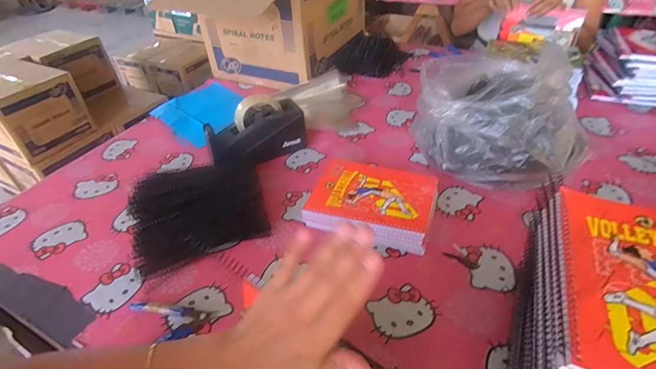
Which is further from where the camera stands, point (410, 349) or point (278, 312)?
point (410, 349)

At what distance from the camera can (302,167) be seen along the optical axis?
0.759 m

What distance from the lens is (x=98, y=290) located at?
550 mm

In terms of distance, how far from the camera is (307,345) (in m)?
0.285

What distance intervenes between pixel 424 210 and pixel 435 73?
35.3 centimetres

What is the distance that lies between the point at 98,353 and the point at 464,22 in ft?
4.537

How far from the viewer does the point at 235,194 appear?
0.626 metres

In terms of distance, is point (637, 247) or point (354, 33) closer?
point (637, 247)

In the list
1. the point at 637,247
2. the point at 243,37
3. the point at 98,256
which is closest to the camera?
the point at 637,247

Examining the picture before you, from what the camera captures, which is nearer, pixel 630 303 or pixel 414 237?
pixel 630 303

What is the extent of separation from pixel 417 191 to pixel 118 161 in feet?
2.185

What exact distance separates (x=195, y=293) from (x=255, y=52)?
72.0cm

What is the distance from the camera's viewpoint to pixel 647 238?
13.33 inches

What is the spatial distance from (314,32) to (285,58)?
0.103m

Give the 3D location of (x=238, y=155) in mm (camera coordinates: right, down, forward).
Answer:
(-181, -59, 729)

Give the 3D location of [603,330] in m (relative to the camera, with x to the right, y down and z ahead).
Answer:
(0.208, 0.110, 0.274)

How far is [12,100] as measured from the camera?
63.53 inches

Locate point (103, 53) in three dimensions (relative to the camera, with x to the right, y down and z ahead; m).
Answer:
(-1.320, -0.766, 2.127)

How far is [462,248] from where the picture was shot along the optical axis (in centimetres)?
57.4

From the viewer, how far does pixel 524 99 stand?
59.2 cm

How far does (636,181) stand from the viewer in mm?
672

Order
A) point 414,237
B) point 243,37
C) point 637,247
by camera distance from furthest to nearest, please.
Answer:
point 243,37, point 414,237, point 637,247

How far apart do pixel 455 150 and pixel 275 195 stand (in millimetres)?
343
